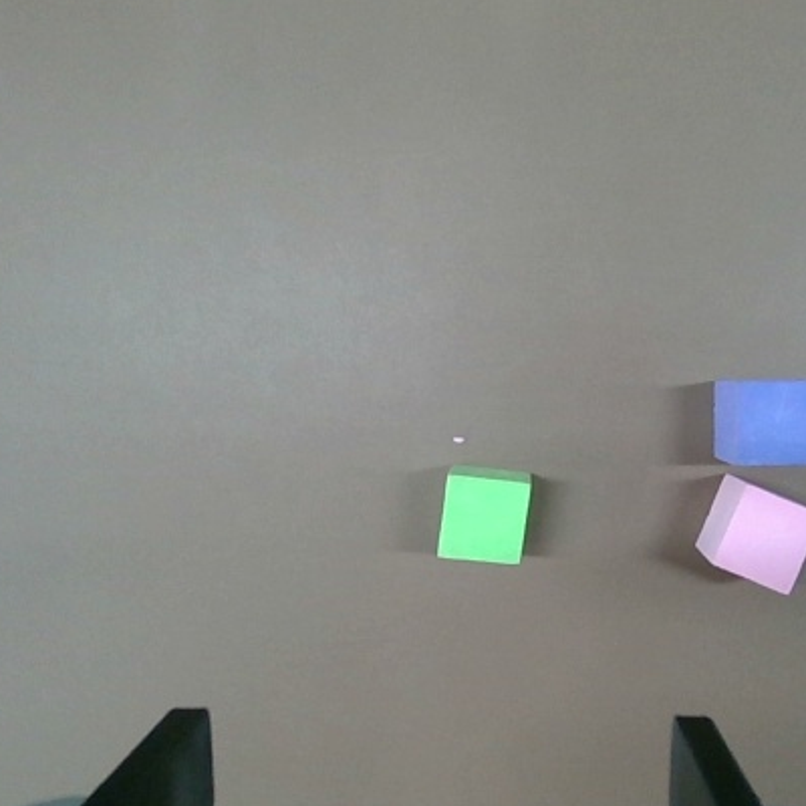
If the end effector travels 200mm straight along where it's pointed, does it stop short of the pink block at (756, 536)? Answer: yes
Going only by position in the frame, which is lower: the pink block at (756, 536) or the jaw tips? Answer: the jaw tips
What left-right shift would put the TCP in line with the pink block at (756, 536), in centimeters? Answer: right 19.5
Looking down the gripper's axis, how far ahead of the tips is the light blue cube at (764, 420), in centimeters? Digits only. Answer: 38.2
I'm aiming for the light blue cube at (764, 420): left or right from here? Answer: right
